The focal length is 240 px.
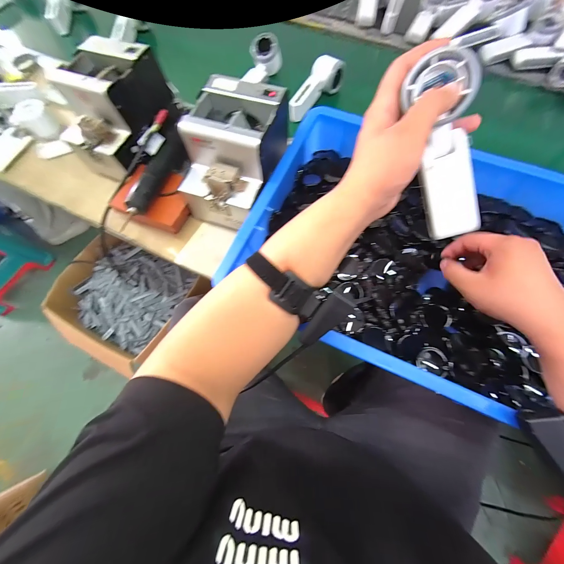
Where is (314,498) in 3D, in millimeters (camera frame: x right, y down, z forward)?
(32, 212, 238)

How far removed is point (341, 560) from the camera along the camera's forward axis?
0.626 feet

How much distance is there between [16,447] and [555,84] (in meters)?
2.078

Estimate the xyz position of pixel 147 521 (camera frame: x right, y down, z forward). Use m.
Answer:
(-0.091, 0.162, 0.164)

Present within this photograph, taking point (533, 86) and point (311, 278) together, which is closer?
point (311, 278)

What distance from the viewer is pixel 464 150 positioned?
0.236 meters

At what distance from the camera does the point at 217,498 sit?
21.2 cm

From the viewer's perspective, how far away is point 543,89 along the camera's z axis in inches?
22.54

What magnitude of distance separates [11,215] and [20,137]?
90.6 cm

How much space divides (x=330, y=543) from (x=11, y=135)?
867 mm

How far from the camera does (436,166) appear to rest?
0.246 metres

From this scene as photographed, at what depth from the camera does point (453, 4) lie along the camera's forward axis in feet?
2.009

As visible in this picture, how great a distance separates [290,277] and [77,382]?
4.489 ft

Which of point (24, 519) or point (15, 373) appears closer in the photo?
point (24, 519)

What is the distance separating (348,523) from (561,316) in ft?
0.917

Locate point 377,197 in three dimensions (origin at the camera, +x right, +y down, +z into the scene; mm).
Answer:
(90, -79, 227)

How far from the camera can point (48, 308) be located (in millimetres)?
718

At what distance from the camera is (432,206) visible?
0.855 ft

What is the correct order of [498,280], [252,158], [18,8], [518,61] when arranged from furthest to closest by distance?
1. [18,8]
2. [518,61]
3. [252,158]
4. [498,280]

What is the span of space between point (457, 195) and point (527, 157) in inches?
25.73

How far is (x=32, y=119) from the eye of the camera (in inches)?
20.25

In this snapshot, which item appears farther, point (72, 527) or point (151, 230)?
point (151, 230)

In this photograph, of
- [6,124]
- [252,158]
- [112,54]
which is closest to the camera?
[252,158]
